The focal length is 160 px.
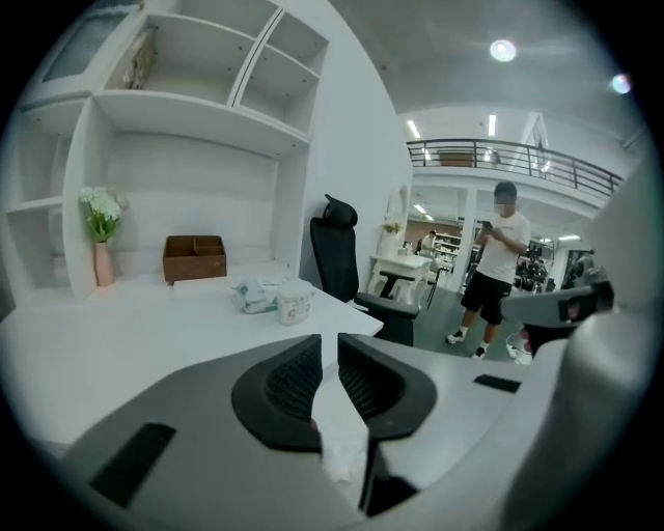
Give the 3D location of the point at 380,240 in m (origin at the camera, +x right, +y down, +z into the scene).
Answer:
(0.503, -0.231, 1.539)

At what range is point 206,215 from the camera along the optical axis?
48.4 cm

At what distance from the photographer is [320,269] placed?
2.421 feet

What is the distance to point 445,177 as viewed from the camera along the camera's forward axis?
290.7 cm

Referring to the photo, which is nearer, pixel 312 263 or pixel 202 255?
pixel 202 255

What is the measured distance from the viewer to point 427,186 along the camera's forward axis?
327.6 centimetres

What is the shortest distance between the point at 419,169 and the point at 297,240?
4142 millimetres

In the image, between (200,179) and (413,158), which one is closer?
(200,179)

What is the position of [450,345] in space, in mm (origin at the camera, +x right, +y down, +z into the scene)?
(1321, 918, 1354)

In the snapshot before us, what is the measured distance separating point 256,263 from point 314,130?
1.926 ft

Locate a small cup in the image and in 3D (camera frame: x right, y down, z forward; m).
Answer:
[296,302], at (-0.068, 0.078, 0.300)

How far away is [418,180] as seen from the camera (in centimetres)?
336.3

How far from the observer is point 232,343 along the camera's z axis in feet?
0.74

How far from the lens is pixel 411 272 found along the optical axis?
1248 millimetres

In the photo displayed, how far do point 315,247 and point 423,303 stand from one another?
2.43 meters

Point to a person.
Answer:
(500, 264)

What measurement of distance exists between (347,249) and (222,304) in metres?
0.78

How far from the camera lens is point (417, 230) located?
15.422 ft

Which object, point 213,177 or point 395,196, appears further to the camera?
point 395,196
